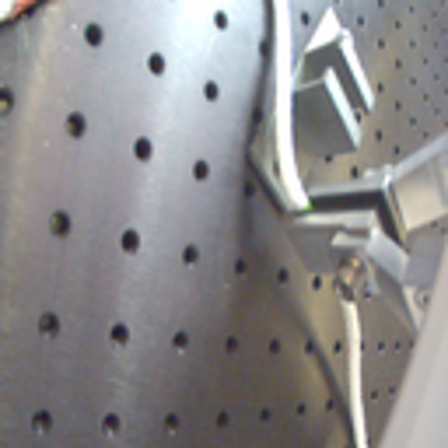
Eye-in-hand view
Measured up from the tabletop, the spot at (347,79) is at 2.3 cm.
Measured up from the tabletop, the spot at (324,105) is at 2.3 cm.
